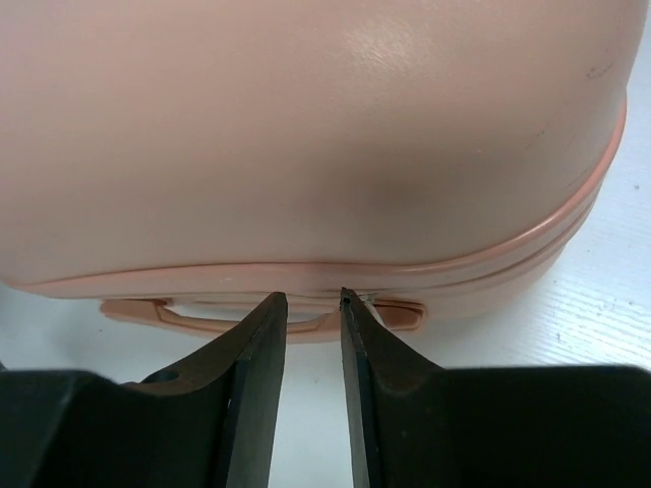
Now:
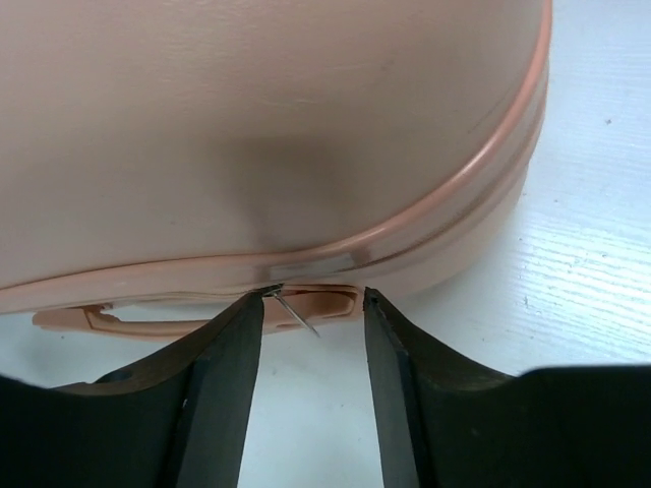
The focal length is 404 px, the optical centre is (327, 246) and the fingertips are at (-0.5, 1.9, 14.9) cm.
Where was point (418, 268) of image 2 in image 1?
[476, 296]
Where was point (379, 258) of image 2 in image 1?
[454, 282]
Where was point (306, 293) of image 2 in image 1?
[380, 306]
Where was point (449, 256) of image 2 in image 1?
[500, 290]
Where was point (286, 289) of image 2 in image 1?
[370, 298]
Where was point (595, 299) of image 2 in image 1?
[621, 340]
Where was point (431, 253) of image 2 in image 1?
[492, 284]
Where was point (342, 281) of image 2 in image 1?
[415, 297]
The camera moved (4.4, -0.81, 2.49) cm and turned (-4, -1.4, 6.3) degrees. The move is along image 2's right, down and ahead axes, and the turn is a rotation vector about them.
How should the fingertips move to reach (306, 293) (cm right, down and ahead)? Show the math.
Same point in image 1: (380, 306)
Lens distortion: small
With the camera's turn undone = (380, 306) rotated by (4, 1.4, -6.3) degrees = (394, 271)
Shift in x = 394 - 306 = 88 px
Pixels from centre = 394 - 327 = 67 px
Depth = (focal length * move right - pixels from centre * move ahead) / shift = (404 * 4.4 - 67 * 2.49) / 88 = (1777.6 - 166.83) / 88 = 1610.77 / 88 = 18.3 cm
Right of the camera = (x - centre x) * depth / focal length = (306 - 327) * 18.3 / 404 = -1.0 cm
Down from the camera = (y - centre y) * depth / focal length = (293 - 246) * 18.3 / 404 = 2.1 cm
Offset = (right, down, depth) - fingertips = (-1.0, 2.1, 18.3) - (-0.5, 1.9, 14.9) = (-0.5, 0.2, 3.4) cm
Between the fingers? no
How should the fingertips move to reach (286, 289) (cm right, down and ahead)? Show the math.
Same point in image 1: (370, 298)
Lens distortion: small
With the camera's turn undone = (370, 298) rotated by (4, 1.4, -6.3) degrees = (384, 264)
Shift in x = 384 - 286 = 98 px
Pixels from centre = 384 - 327 = 57 px
Depth = (focal length * move right - pixels from centre * move ahead) / shift = (404 * 4.4 - 57 * 2.49) / 98 = (1777.6 - 141.93) / 98 = 1635.67 / 98 = 16.7 cm
Right of the camera = (x - centre x) * depth / focal length = (286 - 327) * 16.7 / 404 = -1.7 cm
Down from the camera = (y - centre y) * depth / focal length = (289 - 246) * 16.7 / 404 = 1.8 cm
Offset = (right, down, depth) - fingertips = (-1.7, 1.8, 16.7) - (-0.5, 1.9, 14.9) = (-1.2, -0.1, 1.8) cm
Between the fingers? maybe
